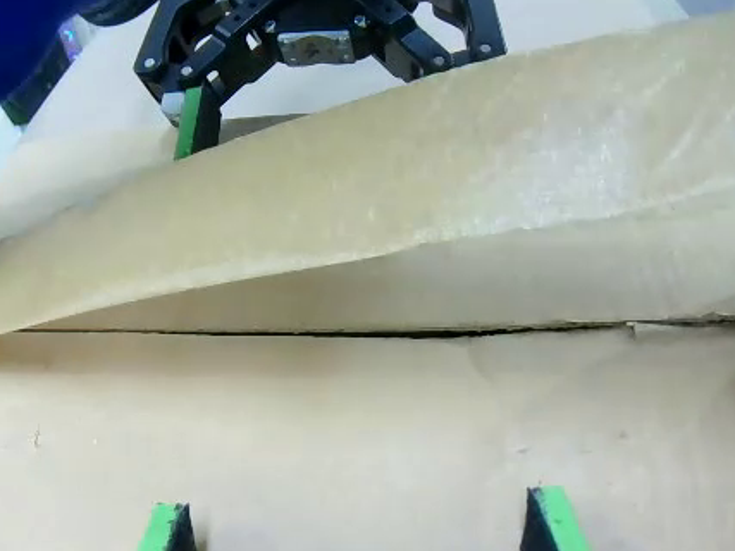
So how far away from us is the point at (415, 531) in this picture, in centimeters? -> 15.6 centimeters
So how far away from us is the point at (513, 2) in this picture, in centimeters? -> 58.9 centimeters
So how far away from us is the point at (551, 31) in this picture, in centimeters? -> 54.0 centimeters
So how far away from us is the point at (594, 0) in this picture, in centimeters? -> 59.2 centimeters
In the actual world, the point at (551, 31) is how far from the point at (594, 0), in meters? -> 0.108 meters
